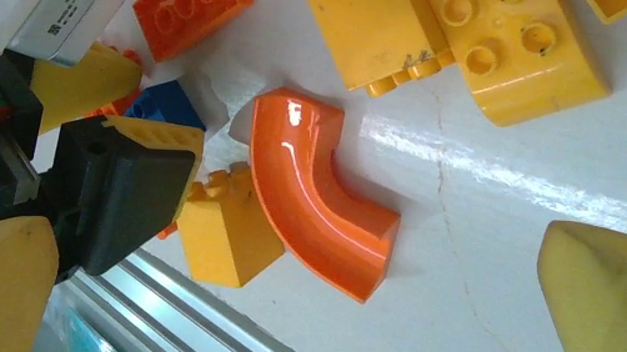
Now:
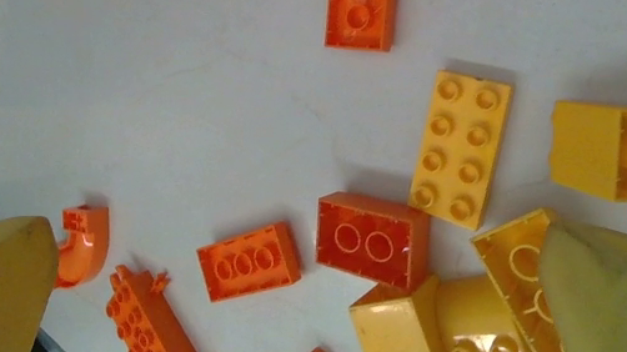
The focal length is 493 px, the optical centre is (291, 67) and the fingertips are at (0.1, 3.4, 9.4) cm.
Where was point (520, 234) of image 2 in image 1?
out of view
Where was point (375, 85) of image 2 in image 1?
out of view
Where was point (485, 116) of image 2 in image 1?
out of view
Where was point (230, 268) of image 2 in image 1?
[171, 15]
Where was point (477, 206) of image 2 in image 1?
out of view
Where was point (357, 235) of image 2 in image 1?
out of view
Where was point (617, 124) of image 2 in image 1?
out of view
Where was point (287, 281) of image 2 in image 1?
[235, 4]
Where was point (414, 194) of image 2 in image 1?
out of view
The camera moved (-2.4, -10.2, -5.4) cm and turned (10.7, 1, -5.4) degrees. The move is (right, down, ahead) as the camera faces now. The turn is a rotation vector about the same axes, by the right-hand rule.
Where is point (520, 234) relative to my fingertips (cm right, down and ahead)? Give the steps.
Match in image 1: out of view, so can't triangulate
Estimated depth ≈ 18.4 cm
Right of the camera = (x − centre x) × depth ÷ focal length = (520 − 291) × 18.4 ÷ 493 = 8.5 cm
Down from the camera = (y − centre y) × depth ÷ focal length = (234 − 67) × 18.4 ÷ 493 = 6.2 cm
Offset = (right, down, depth) − fingertips = (8.5, 6.2, 18.4) − (0.1, 3.4, 9.4) = (8.4, 2.8, 9.0) cm
Between the fingers? no
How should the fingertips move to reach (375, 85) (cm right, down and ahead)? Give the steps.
Match in image 1: out of view, so can't triangulate
Estimated depth ≈ 24.3 cm
Right of the camera = (x − centre x) × depth ÷ focal length = (375 − 291) × 24.3 ÷ 493 = 4.1 cm
Down from the camera = (y − centre y) × depth ÷ focal length = (85 − 67) × 24.3 ÷ 493 = 0.9 cm
Offset = (right, down, depth) − fingertips = (4.1, 0.9, 24.3) − (0.1, 3.4, 9.4) = (4.0, -2.5, 14.9) cm
Between the fingers? no
